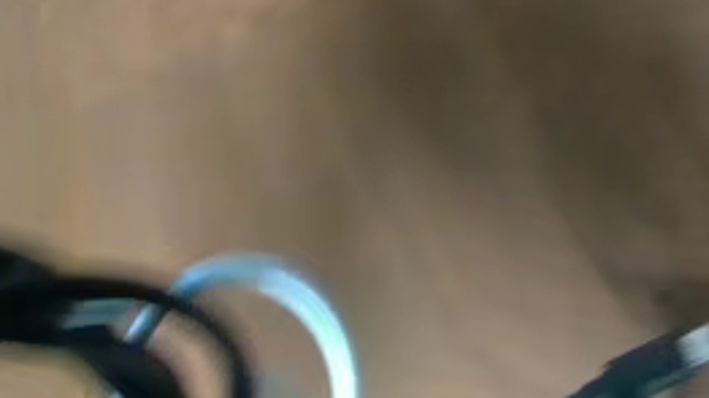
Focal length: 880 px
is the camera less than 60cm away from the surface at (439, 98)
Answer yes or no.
yes
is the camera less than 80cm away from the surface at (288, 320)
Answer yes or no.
yes
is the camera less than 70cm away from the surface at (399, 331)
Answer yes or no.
yes
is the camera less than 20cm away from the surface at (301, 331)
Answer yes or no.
no
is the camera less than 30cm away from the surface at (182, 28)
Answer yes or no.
no
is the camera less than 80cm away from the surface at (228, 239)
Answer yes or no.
yes
